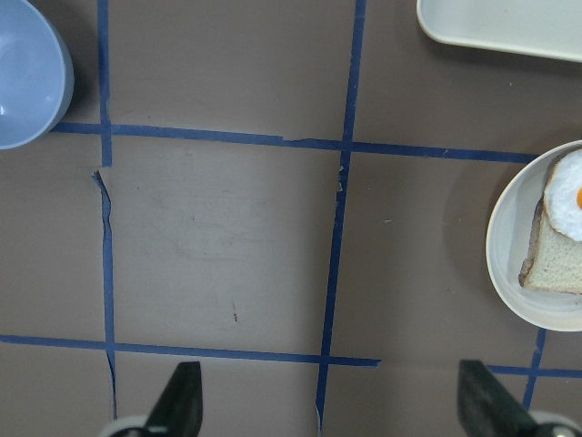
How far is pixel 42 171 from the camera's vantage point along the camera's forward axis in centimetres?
43.0

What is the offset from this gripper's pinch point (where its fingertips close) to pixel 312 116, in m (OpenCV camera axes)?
(0.005, -0.160, 0.259)

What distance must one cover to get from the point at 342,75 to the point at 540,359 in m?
0.387

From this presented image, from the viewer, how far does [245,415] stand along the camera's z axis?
494mm

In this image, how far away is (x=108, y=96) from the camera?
0.414m

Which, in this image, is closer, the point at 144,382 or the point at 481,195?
the point at 481,195

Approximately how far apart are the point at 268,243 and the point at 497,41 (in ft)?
0.985

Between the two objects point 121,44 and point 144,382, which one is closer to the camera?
point 121,44

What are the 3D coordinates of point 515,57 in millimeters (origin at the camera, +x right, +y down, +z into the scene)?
(214, -155, 407)

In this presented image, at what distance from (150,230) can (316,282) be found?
186 mm

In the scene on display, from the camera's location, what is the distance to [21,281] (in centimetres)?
45.7

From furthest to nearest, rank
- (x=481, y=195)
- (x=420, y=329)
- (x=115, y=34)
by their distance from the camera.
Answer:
(x=420, y=329)
(x=481, y=195)
(x=115, y=34)

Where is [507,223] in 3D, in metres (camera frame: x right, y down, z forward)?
(0.220, 0.006, 0.434)

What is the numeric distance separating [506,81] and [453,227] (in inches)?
6.00

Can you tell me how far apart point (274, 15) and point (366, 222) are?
22.2cm

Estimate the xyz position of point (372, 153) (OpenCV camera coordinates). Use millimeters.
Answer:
(79, -65, 427)

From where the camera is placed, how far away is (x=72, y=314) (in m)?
0.465

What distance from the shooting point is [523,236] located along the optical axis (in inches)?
17.26

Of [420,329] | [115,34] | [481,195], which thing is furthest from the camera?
[420,329]

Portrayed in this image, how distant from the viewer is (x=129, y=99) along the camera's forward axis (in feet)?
1.362

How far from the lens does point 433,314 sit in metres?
0.466

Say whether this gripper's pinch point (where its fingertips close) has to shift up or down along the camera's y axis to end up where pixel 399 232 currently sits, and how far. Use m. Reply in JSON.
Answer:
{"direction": "up", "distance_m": 0.043}

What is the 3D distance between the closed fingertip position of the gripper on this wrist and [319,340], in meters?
0.323

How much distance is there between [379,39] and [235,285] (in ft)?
0.951

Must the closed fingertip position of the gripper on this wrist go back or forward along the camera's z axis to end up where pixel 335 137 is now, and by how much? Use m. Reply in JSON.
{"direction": "forward", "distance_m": 0.263}

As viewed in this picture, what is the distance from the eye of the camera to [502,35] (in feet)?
1.314

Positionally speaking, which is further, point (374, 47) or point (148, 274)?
point (148, 274)
